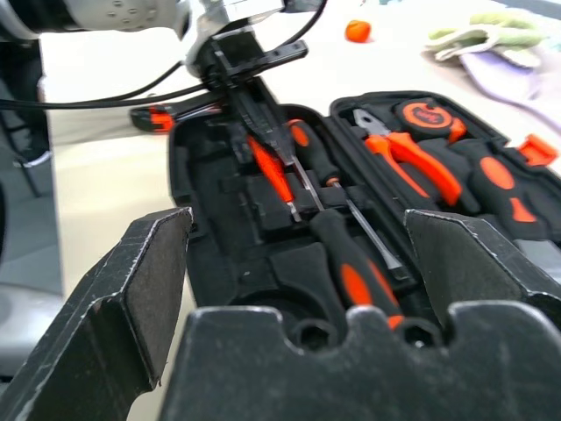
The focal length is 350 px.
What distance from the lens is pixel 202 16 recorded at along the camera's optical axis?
235 millimetres

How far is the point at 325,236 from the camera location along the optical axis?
219 millimetres

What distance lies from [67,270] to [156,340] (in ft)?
0.614

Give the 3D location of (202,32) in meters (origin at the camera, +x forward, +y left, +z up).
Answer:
(0.240, 0.051, 0.124)

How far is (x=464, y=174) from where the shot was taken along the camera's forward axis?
0.270 m

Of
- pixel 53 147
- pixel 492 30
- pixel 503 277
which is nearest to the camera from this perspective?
pixel 503 277

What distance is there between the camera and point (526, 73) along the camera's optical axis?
1.514 ft

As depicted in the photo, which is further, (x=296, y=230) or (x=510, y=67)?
(x=510, y=67)

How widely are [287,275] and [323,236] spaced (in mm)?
39

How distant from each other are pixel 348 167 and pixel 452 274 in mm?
199

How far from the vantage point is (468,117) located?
33.2cm

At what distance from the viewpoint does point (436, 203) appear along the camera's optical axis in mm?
253

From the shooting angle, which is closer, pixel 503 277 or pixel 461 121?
pixel 503 277

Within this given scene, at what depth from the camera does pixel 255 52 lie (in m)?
0.249

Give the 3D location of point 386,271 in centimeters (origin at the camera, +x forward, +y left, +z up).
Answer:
(20.7, -6.6, -3.8)

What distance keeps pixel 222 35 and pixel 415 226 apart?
0.678ft

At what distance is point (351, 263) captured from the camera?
0.663 feet

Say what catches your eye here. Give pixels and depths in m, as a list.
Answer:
- slim all-orange tester screwdriver [270,169]: 0.257 m
